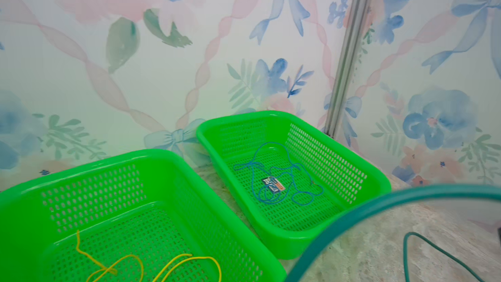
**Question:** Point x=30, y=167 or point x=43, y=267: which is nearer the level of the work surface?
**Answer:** point x=43, y=267

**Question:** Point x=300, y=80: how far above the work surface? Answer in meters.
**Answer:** 0.153 m

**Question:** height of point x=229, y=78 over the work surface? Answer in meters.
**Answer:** 0.177 m

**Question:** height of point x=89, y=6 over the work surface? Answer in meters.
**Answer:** 0.296 m

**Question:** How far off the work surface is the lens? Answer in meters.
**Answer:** 0.325 m

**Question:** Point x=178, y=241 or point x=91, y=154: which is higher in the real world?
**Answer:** point x=91, y=154

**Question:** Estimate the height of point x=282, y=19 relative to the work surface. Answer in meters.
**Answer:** 0.290 m

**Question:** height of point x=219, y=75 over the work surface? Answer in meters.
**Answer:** 0.184 m

